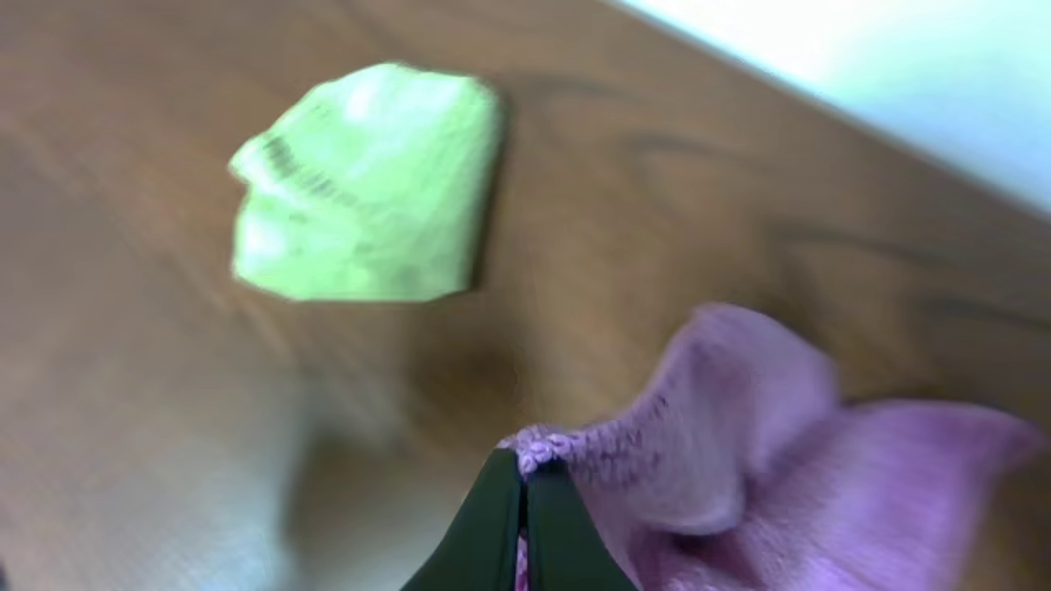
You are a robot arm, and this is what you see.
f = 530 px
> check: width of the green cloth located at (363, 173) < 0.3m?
yep
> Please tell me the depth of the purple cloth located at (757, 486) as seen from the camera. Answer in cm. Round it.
29cm
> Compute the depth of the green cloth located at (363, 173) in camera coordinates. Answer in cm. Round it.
34cm
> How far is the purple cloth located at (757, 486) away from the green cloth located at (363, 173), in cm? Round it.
30cm
